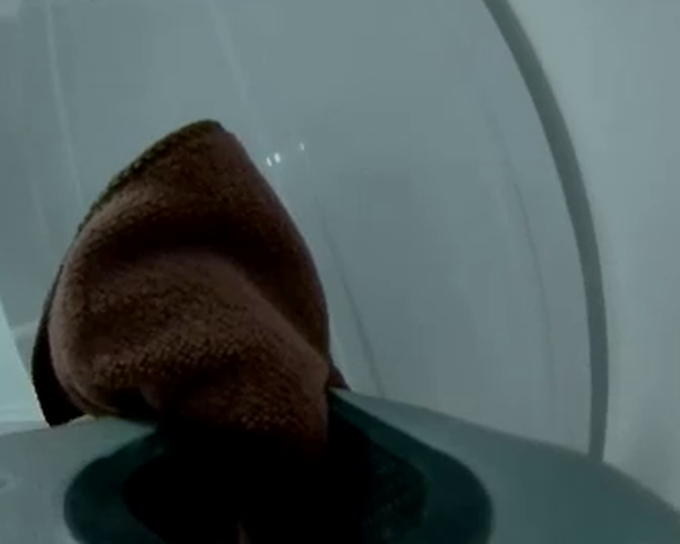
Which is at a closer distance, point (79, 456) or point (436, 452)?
point (79, 456)

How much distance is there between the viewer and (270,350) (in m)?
0.09

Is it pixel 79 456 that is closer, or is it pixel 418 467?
pixel 79 456

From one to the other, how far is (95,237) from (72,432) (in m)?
0.05

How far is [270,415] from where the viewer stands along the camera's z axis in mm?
80

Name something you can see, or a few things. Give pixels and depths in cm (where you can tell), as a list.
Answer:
- vented panel (298, 54)
- cloth (190, 304): 7.6 cm

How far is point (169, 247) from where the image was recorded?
79 mm

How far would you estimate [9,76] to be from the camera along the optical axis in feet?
0.39

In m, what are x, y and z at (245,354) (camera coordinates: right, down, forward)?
(-0.025, 0.022, 0.080)

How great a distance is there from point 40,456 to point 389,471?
0.08 meters

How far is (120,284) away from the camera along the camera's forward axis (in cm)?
7.1

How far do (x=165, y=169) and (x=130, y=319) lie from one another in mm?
43

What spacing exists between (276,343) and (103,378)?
0.159ft

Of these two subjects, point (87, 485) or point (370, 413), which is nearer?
point (87, 485)

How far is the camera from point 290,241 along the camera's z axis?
0.317 ft

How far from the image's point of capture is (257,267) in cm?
9.4

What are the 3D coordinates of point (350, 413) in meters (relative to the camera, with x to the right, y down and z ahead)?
(0.004, 0.042, 0.091)

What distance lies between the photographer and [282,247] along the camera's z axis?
0.10 m
